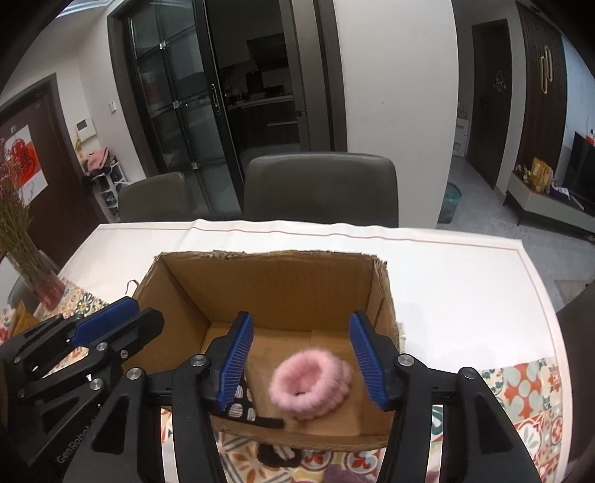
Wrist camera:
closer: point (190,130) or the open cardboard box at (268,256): open cardboard box at (268,256)
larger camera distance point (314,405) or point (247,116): point (247,116)
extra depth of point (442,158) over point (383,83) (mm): 184
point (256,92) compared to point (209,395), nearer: point (209,395)
